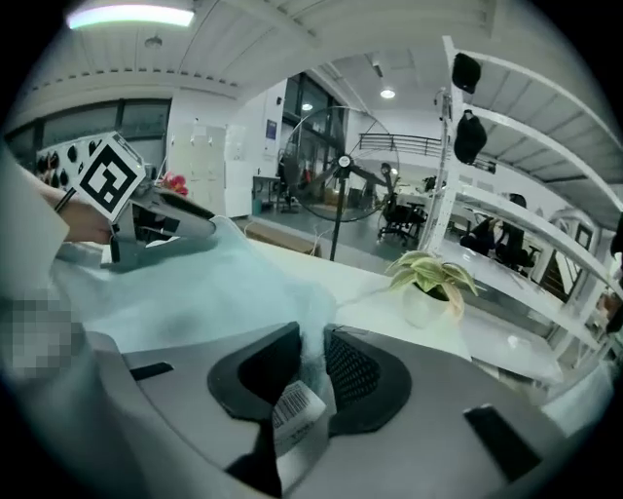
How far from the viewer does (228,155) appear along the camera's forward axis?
2.13 m

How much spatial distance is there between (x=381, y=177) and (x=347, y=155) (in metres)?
0.27

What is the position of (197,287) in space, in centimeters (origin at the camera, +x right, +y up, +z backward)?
(-13.7, -4.2, -14.6)

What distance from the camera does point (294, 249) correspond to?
163.1 centimetres

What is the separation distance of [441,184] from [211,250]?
1457mm

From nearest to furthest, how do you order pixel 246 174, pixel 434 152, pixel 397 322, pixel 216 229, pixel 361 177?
1. pixel 397 322
2. pixel 216 229
3. pixel 361 177
4. pixel 246 174
5. pixel 434 152

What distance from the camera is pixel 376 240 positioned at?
1.99 meters

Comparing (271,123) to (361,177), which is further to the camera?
(271,123)

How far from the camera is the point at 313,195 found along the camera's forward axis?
38.26 inches

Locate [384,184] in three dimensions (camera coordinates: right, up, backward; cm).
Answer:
(47.6, 45.0, -87.6)

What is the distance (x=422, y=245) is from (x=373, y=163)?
802 millimetres

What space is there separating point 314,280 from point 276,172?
12.712ft

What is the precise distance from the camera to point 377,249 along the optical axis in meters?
1.69

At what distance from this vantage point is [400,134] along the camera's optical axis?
14.565ft

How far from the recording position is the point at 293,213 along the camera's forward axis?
313.2 cm

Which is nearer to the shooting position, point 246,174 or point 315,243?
point 315,243

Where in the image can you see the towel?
(310, 341)

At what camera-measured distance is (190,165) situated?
1618mm
